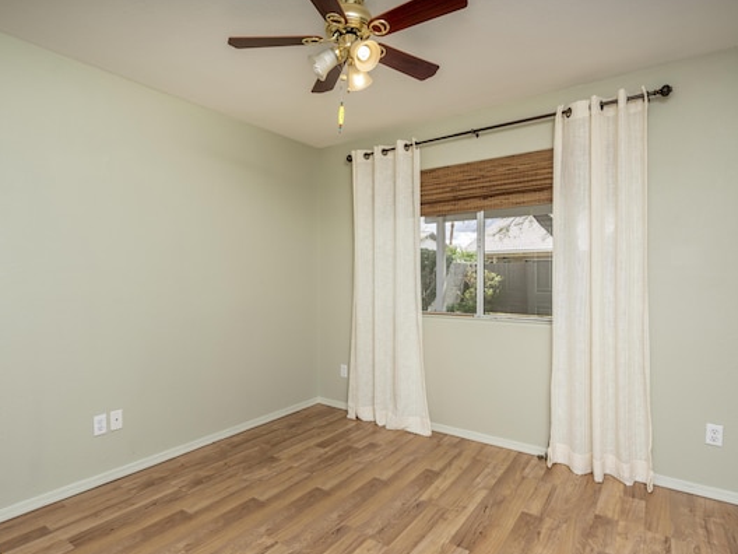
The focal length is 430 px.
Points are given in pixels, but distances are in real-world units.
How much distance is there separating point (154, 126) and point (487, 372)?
2912mm

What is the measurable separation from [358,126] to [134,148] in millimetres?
1719

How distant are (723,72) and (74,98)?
3647mm

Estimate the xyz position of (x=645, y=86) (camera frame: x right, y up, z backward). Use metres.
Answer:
(1.65, 1.14, -2.69)

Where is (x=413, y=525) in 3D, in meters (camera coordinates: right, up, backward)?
(0.22, -1.25, -2.18)

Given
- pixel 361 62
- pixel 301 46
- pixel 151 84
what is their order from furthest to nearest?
pixel 151 84
pixel 301 46
pixel 361 62

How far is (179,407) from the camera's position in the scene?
2944mm

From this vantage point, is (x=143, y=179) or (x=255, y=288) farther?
(x=255, y=288)

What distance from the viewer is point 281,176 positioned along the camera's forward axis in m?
3.80

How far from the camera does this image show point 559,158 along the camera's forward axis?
2884 millimetres

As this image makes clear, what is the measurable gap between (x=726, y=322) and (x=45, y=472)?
383cm

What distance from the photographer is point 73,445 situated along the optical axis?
2.37 metres

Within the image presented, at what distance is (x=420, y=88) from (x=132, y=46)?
5.68 feet

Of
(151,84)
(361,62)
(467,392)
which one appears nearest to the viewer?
(361,62)

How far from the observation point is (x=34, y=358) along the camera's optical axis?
7.29ft

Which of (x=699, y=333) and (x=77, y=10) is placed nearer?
(x=77, y=10)

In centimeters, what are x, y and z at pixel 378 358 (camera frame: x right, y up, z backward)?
(7, -69, -365)

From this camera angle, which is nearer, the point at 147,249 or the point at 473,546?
the point at 473,546

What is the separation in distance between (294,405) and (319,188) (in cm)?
206

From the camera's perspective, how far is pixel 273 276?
370 centimetres

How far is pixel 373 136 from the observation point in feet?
12.5

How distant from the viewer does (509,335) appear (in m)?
3.17

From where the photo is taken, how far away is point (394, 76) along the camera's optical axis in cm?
268
